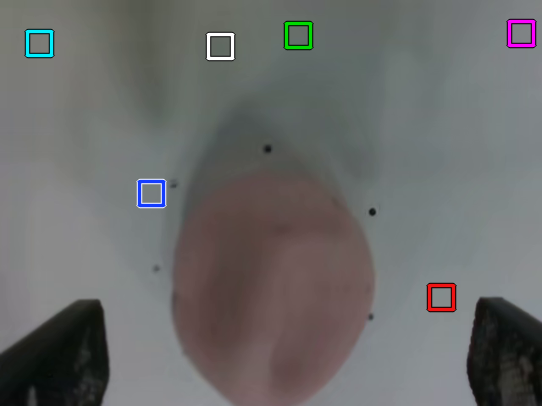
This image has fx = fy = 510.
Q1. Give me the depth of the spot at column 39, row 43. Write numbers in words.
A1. Seventeen centimetres.

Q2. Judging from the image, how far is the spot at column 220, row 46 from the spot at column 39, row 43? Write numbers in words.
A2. Six centimetres.

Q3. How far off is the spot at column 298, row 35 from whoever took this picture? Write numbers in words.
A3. Sixteen centimetres.

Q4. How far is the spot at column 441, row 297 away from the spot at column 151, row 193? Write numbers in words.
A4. Eleven centimetres.

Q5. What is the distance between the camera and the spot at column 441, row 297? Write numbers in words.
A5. Eighteen centimetres.

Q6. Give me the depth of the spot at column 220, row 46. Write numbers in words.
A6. Seventeen centimetres.

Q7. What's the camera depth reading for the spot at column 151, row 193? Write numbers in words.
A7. Eighteen centimetres.

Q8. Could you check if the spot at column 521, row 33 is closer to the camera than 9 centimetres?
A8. No.

